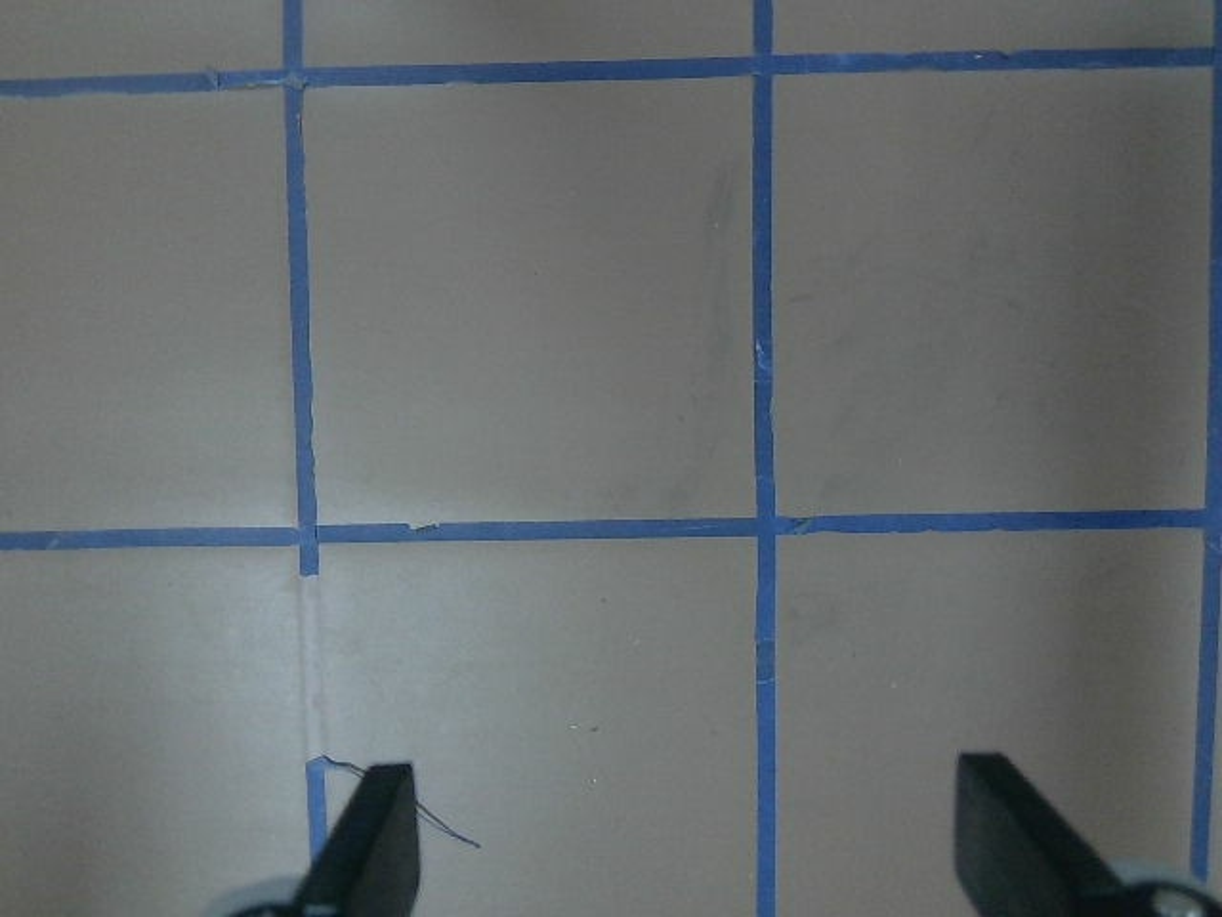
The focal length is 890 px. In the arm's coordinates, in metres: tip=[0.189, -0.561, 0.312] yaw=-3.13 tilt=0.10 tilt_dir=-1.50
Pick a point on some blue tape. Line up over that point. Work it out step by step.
Blue tape: pixel (1096, 520)
Where the gripper would land: (647, 566)
Gap right in the picture: about 0.238 m
Gap up in the picture: about 0.018 m
Picture right, in the arm's axes = (cos(yaw), sin(yaw)) = (cos(-3.13), sin(-3.13)) = (-1.000, -0.012)
Picture up, in the arm's axes = (-sin(yaw), cos(yaw)) = (0.012, -1.000)
Move = gap right * picture right + gap up * picture up = 0.238 * (-1.000, -0.012) + 0.018 * (0.012, -1.000) = (-0.238, -0.021) m
New position = tip + move = (0.189, -0.561) + (-0.238, -0.021) = (-0.049, -0.582) m
Length of the move = sqrt((-0.238)^2 + (-0.021)^2) = 0.239 m
Lined up before moving (within 0.02 m)? 0.239 >= 0.02, so no
